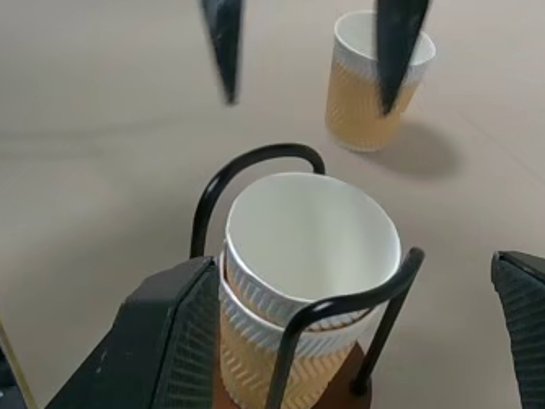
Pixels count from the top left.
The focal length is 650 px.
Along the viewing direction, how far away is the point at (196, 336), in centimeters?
8
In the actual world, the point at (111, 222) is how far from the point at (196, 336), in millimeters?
313
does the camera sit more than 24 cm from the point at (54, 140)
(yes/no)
yes
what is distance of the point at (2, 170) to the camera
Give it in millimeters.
406
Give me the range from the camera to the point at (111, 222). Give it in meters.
0.39
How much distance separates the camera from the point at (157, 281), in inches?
4
